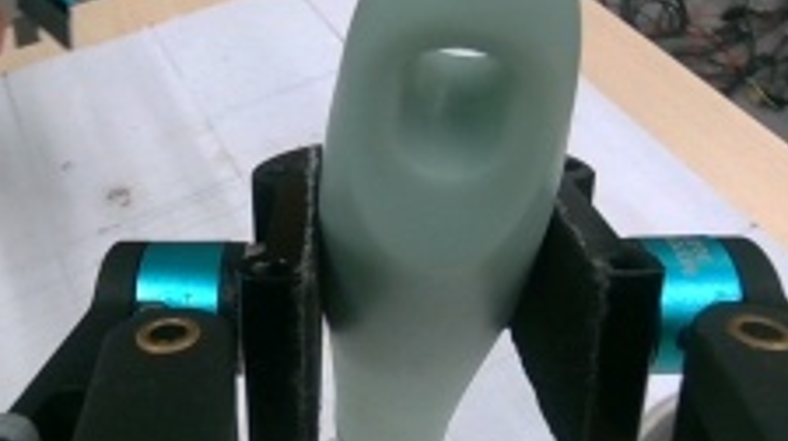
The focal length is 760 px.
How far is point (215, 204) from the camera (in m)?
0.498
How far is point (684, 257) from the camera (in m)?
0.082
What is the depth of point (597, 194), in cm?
48.3
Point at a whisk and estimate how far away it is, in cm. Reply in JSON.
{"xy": [457, 82], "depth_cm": 7.5}
